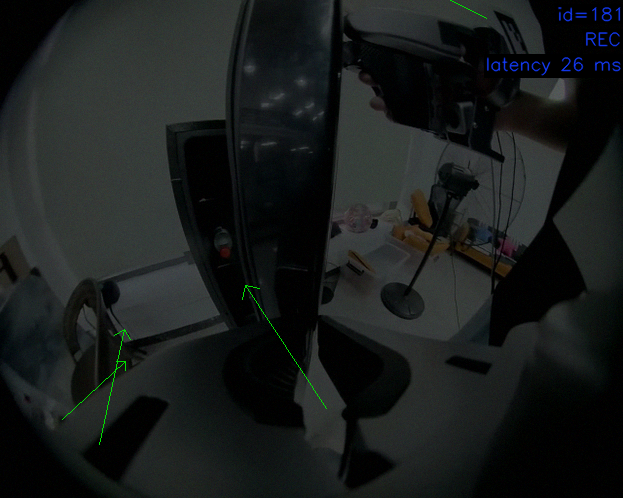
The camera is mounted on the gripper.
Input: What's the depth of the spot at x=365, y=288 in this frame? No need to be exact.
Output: 1132 millimetres.
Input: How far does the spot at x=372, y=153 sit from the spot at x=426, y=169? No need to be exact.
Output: 1101 millimetres.
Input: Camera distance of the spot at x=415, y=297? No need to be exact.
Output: 1086 millimetres.
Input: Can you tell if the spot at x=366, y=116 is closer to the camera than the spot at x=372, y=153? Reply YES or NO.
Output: YES.
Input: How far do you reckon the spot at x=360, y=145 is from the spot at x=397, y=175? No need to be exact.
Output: 906 millimetres.
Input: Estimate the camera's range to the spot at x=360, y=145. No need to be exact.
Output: 1112 millimetres.
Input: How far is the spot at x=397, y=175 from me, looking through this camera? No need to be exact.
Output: 1675 millimetres.
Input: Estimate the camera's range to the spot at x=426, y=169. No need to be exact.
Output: 1607 millimetres.
